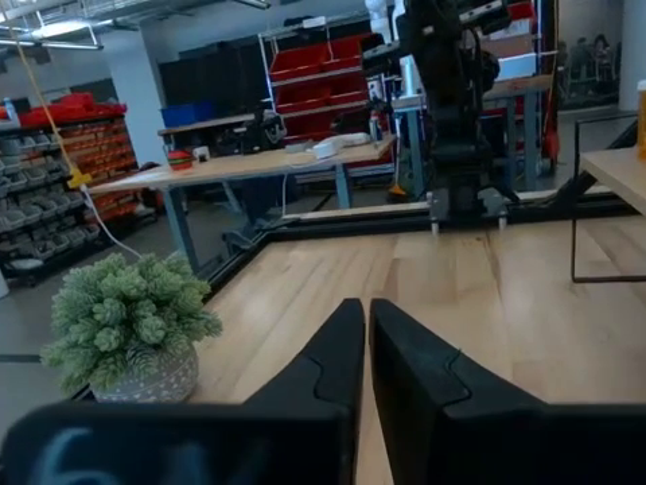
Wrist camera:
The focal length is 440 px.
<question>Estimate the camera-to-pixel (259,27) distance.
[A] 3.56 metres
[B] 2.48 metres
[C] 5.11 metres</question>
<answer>[C] 5.11 metres</answer>
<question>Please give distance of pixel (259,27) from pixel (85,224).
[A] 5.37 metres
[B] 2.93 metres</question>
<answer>[B] 2.93 metres</answer>
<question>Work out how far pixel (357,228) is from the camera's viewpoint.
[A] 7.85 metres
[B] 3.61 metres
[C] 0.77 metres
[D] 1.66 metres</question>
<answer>[C] 0.77 metres</answer>
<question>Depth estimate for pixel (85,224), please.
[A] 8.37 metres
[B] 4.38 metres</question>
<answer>[B] 4.38 metres</answer>
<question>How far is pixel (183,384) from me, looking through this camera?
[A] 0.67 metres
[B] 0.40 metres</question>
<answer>[B] 0.40 metres</answer>
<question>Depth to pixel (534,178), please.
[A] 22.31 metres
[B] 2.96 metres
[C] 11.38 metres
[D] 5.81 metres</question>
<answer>[B] 2.96 metres</answer>
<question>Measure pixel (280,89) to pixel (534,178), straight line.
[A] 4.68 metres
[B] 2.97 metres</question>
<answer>[B] 2.97 metres</answer>
